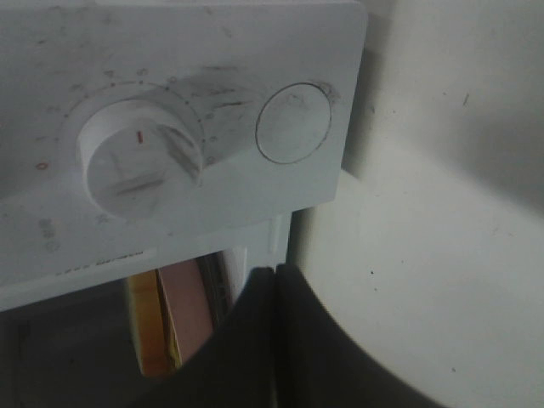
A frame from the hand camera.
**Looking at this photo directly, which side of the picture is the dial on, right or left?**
left

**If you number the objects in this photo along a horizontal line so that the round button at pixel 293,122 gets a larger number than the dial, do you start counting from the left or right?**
left

